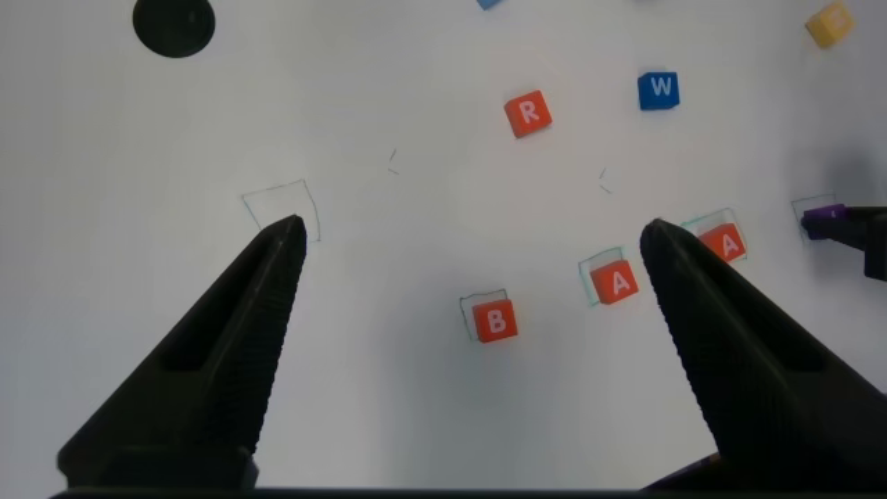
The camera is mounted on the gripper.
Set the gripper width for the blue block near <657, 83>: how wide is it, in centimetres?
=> I'd estimate 3.4 centimetres.
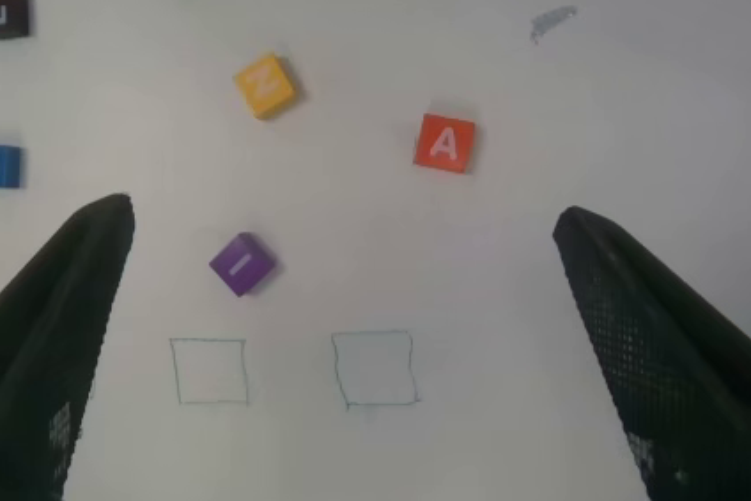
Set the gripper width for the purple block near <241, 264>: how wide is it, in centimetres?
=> I'd estimate 3.3 centimetres.
